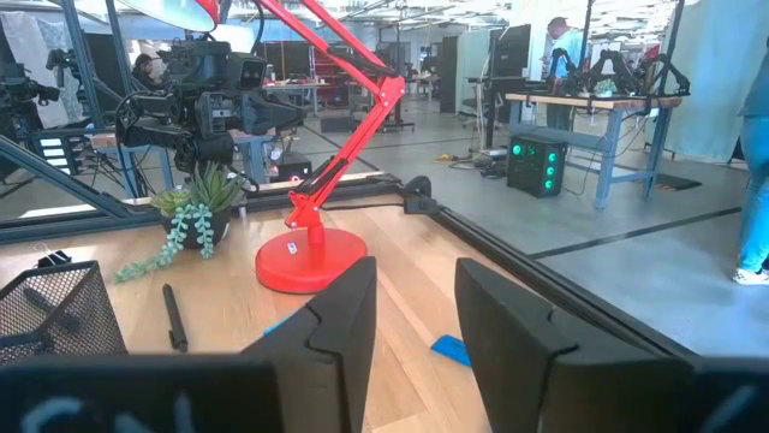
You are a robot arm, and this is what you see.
(1) how far should the hand go to the side and up or down to be in front of the black pen at (177, 334)
I need it in cm.
Solution: Left by 21.5 centimetres, then down by 18.9 centimetres.
(2) How far is the black pen at (177, 334) from where the picture was taken (cm)?
Solution: About 38.5 centimetres.
